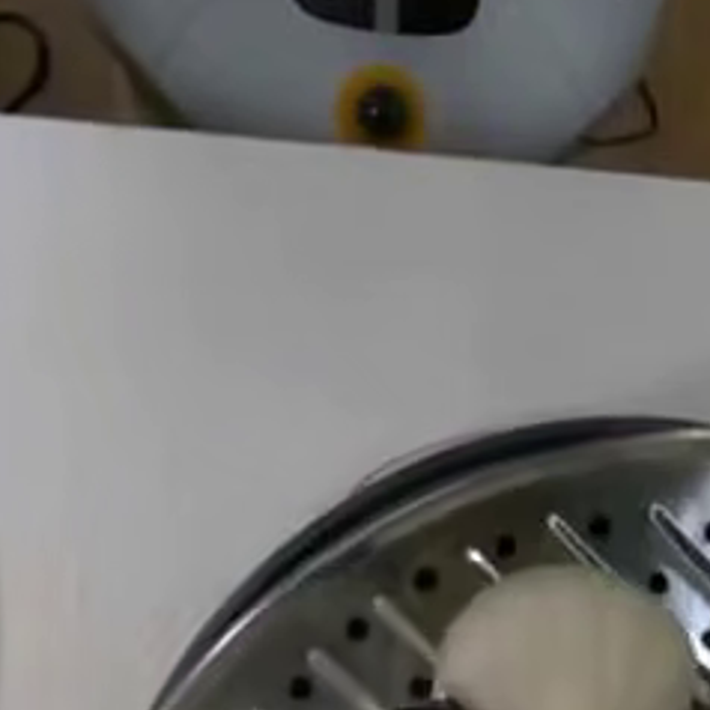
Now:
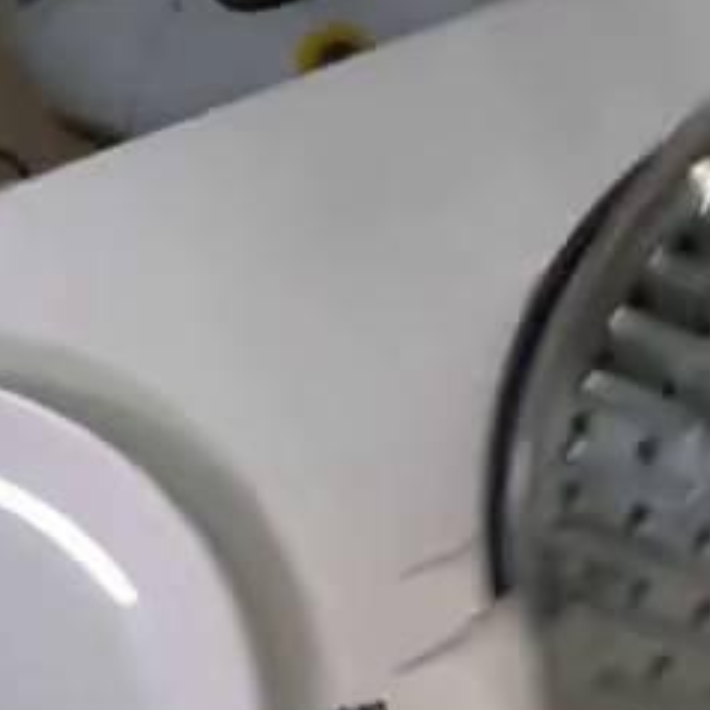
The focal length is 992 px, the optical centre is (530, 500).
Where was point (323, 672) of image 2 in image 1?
out of view
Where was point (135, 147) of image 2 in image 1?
[31, 128]
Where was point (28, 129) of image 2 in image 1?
[61, 16]
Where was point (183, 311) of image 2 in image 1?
[1, 320]
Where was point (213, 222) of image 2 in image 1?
[79, 243]
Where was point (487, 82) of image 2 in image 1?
[442, 233]
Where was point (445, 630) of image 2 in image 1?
out of view
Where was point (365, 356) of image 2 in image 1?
[180, 453]
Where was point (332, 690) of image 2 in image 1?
out of view
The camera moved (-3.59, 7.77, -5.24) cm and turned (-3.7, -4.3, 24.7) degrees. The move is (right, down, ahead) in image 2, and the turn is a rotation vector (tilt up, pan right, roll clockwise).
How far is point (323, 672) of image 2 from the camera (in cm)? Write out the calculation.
In image 1: out of view, so can't triangulate
Estimated depth: about 46.9 cm
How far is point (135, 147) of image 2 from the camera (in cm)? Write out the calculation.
In image 1: (31, 128)
Lens distortion: small
Corrected for the turn = (31, 128) rotated by (3.7, 4.3, -24.7) degrees = (-8, 296)
Disparity in y = 296 - 147 = 149 px
Pixels from centre = 296 - 500 = -204 px
Depth = (focal length * move down - pixels from centre * move ahead) / disparity = (992 * 7.77 - (-204) * (-5.24)) / 149 = (7707.84 - 1068.96) / 149 = 6638.88 / 149 = 44.6 cm
